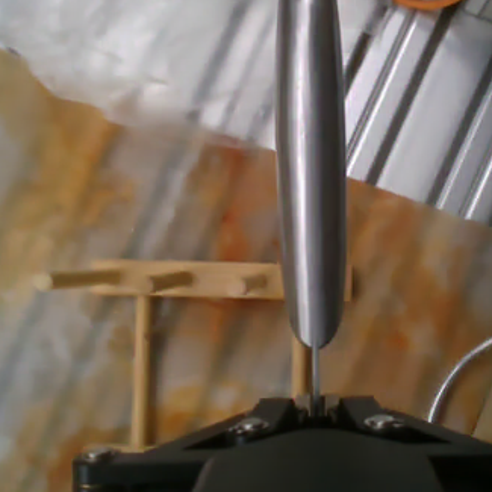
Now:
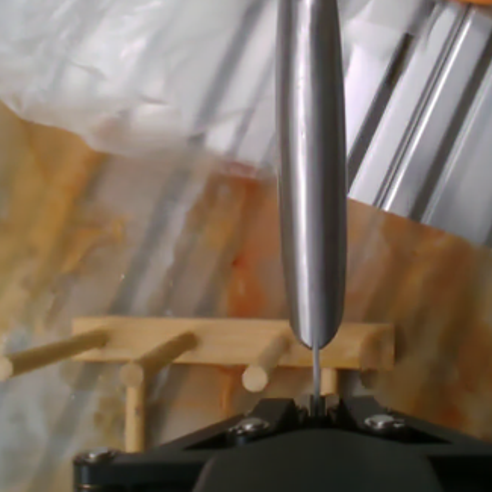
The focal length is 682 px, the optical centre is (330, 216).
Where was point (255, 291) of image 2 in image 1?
[240, 240]
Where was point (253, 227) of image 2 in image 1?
[239, 189]
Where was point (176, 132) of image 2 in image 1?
[176, 108]
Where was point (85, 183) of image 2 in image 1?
[102, 153]
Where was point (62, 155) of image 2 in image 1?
[84, 128]
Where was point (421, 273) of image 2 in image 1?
[375, 226]
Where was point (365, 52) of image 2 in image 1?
hidden
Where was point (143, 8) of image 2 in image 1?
[152, 9]
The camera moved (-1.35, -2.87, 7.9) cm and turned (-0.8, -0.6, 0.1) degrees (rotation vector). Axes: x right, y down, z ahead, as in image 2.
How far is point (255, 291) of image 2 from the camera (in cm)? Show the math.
Match in image 1: (240, 240)
Lens distortion: small
Without the rotation = (240, 240) rotated by (0.8, 0.6, -0.1) degrees = (247, 231)
Shift in y = 231 − 291 = -60 px
Pixels from centre = 231 − 216 = 15 px
Depth = (focal length × move down − pixels from centre × move ahead) ÷ shift = (682 × (-2.87) − 15 × 7.9) ÷ (-60) = (-1957.34 − 118.5) ÷ (-60) = -2075.84 ÷ (-60) = 34.6 cm
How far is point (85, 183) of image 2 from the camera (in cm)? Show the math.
Match in image 1: (102, 153)
Lens distortion: small
Without the rotation = (102, 153) rotated by (0.8, 0.6, -0.1) degrees = (109, 144)
Shift in y = 144 − 183 = -39 px
Pixels from centre = 144 − 216 = -72 px
Depth = (focal length × move down − pixels from centre × move ahead) ÷ shift = (682 × (-2.87) − (-72) × 7.9) ÷ (-39) = (-1957.34 − (-568.8)) ÷ (-39) = -1388.54 ÷ (-39) = 35.6 cm
